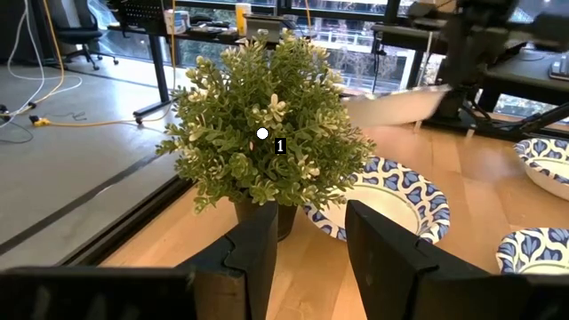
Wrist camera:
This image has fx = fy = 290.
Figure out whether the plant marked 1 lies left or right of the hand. left
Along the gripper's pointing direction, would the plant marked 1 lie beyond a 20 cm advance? no
